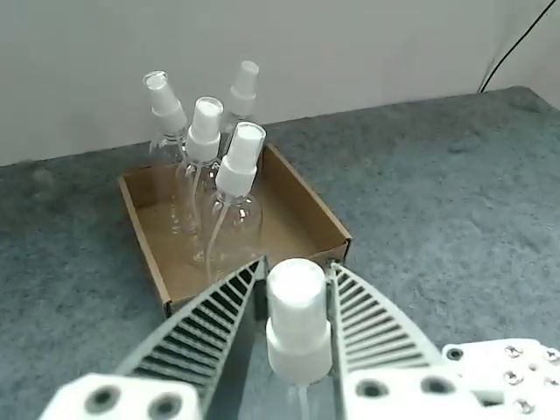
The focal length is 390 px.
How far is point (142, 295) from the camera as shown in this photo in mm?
352

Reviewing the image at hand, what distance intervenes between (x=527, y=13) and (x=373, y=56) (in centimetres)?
26.9

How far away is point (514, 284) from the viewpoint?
1.283 feet

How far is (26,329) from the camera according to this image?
0.323 m

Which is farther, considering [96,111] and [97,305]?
[96,111]

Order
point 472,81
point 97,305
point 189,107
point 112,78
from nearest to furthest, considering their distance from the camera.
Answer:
point 97,305, point 112,78, point 189,107, point 472,81

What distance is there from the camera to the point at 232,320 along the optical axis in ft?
0.339

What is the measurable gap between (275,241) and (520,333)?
237 millimetres

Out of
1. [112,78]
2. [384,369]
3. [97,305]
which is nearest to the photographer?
[384,369]

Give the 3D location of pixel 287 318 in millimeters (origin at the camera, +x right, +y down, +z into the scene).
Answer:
(2, 32, 118)

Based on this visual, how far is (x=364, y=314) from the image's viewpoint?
102mm

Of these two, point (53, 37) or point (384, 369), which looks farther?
point (53, 37)

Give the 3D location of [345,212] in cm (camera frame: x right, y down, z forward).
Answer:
(7.4, 0.2, 44.8)

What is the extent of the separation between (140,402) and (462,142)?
1.927ft

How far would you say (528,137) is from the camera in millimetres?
589

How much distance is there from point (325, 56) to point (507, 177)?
287 mm

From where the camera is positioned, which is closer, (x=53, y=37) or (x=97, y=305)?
(x=97, y=305)

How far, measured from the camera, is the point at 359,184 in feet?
1.598

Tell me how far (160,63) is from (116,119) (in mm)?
90

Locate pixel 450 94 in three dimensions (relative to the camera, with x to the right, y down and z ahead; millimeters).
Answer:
(287, -196, 669)

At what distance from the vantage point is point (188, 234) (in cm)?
40.1

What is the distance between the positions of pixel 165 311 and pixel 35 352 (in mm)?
112

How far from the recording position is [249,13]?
46.2 cm
